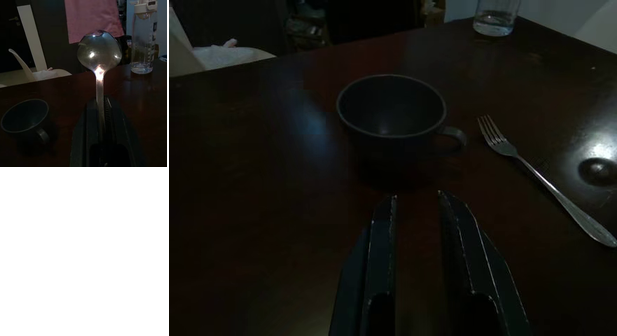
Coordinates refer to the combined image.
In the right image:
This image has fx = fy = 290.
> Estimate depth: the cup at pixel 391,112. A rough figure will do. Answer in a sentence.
The z-distance from the camera to the cup at pixel 391,112 is 11 inches.
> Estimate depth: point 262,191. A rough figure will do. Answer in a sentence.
The z-distance from the camera to point 262,191 is 10 inches.
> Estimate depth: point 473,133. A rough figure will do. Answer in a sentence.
The z-distance from the camera to point 473,133 is 13 inches.
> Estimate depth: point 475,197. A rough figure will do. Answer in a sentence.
The z-distance from the camera to point 475,197 is 10 inches.
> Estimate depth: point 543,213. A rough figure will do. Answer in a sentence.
The z-distance from the camera to point 543,213 is 10 inches.
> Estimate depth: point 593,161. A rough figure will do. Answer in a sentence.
The z-distance from the camera to point 593,161 is 11 inches.
